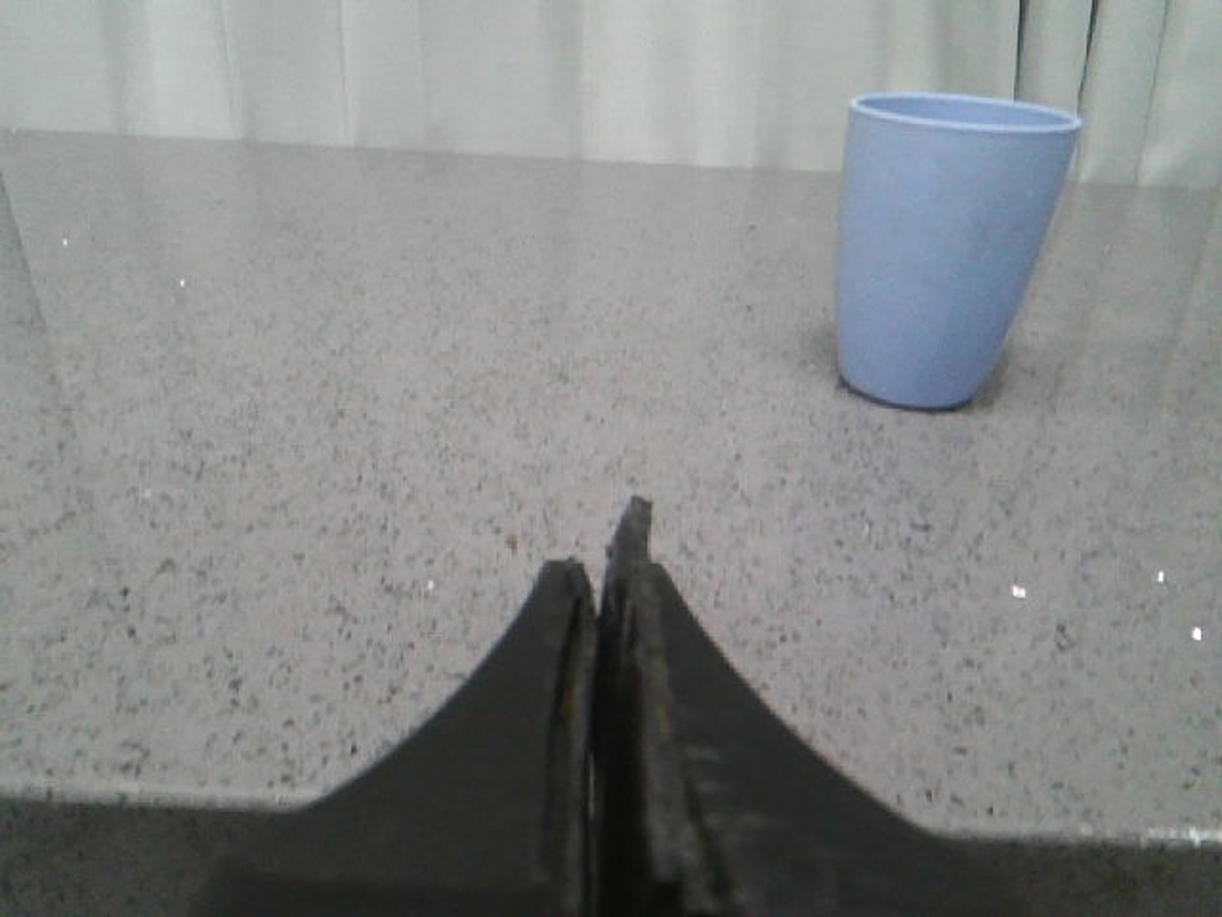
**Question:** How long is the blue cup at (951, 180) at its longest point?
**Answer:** 4.8 inches.

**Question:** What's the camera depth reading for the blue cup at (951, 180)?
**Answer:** 12.2 inches.

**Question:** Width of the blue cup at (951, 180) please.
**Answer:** 2.6 inches.

